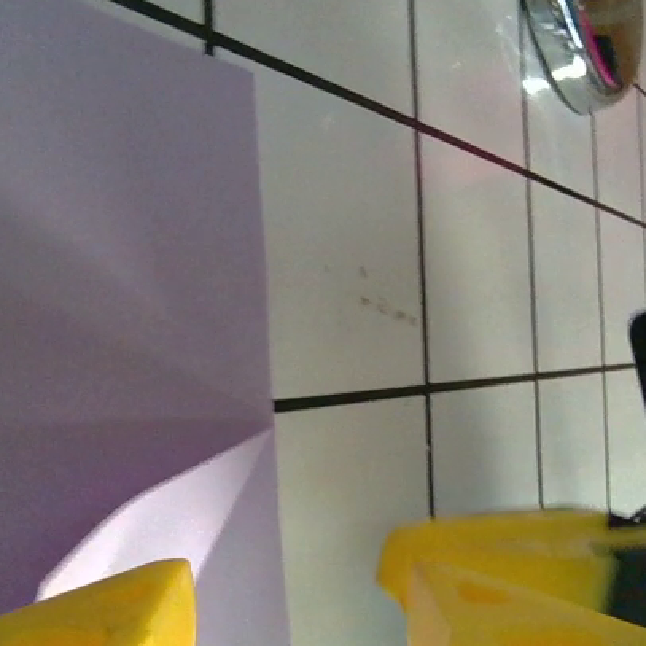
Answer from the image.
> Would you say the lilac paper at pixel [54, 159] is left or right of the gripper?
left
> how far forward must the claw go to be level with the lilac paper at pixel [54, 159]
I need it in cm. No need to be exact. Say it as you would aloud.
seven centimetres
